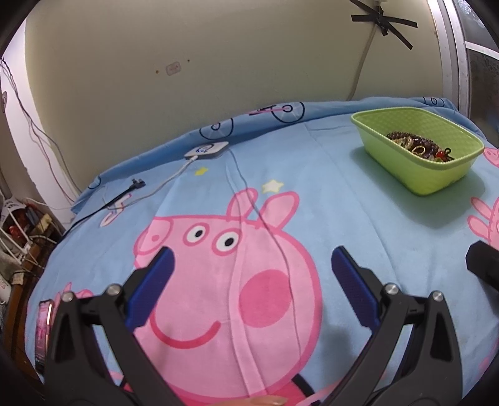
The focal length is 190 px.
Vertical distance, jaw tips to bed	1.3 inches
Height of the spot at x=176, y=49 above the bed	9.4 inches
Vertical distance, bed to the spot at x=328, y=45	6.5 inches
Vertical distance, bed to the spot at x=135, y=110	5.9 inches
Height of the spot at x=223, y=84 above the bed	4.8 inches
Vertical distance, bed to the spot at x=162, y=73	7.9 inches
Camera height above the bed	5.4 inches
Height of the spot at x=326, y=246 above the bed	0.0 inches
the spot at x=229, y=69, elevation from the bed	5.9 inches
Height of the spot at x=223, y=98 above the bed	3.6 inches
